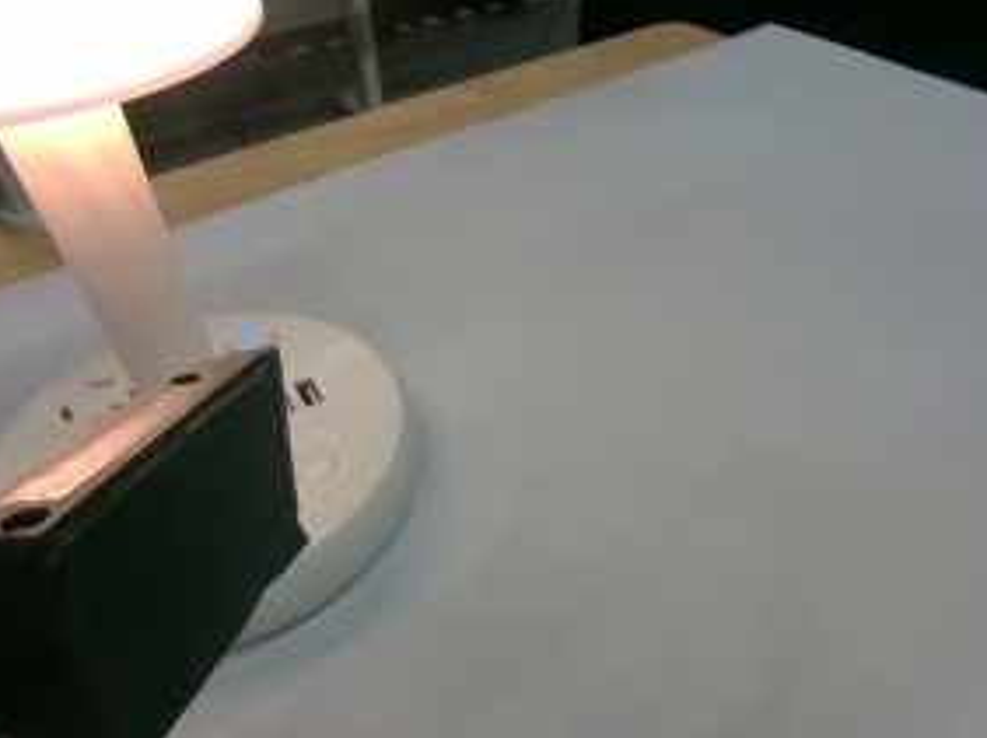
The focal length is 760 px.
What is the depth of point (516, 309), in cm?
31.5
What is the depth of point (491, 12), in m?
1.935
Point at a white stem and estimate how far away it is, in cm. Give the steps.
Location: (75, 152)
Endpoints: (67, 261), (158, 216)
Size in pixels = sqrt((158 - 67)**2 + (261 - 216)**2) = 102 px
Real size ~ 2.1 cm
Distance from the camera = focal length * real size / size in pixels = 760 * 2.1 / 102 = 15.6 cm
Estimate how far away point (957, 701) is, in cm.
19.9
